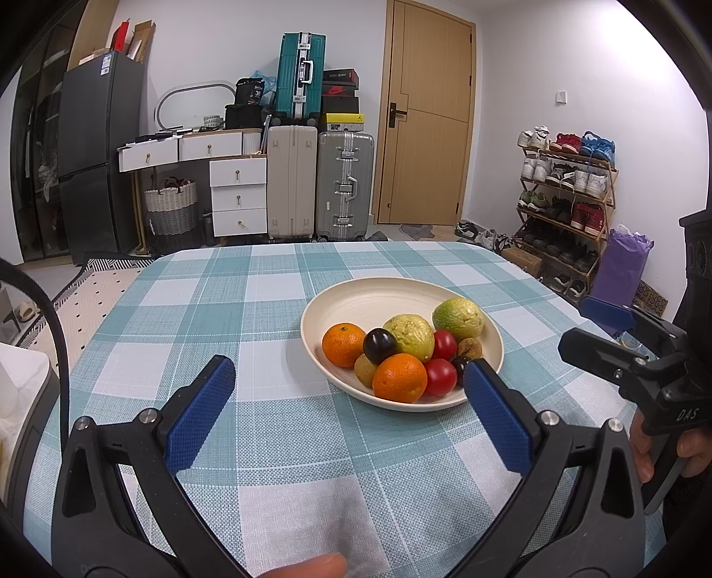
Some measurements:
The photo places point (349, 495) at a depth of 15.0 cm.
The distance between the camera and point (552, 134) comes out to 168.7 cm.
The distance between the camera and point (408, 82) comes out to 216.6 cm.
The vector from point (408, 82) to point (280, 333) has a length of 282.7 cm.
